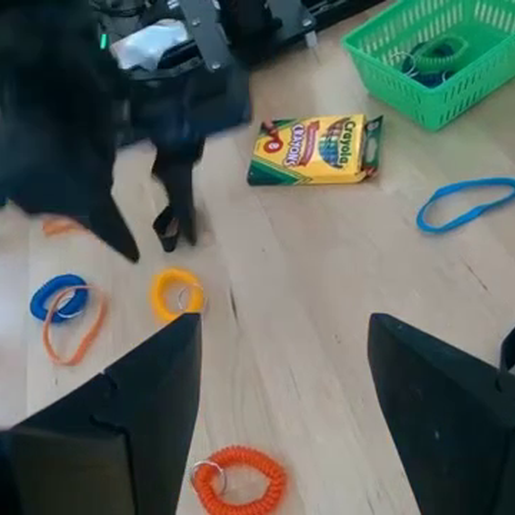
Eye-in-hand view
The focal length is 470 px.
(1) is the green basket at x=464, y=50 down or up from the yellow-and-green crayon box at x=315, y=148 in the frame
Solution: Up
(2) which way to slide the yellow-and-green crayon box at x=315, y=148 so it lines up with the gripper, left or right in the photo?
Solution: Left
(3) Seen in this image, does the green basket at x=464, y=50 lie left or right of the gripper?
Solution: Right
(4) do the fingertips overshoot the green basket at x=464, y=50 when the gripper goes 23 inches forward? (Y/N)
Solution: Y
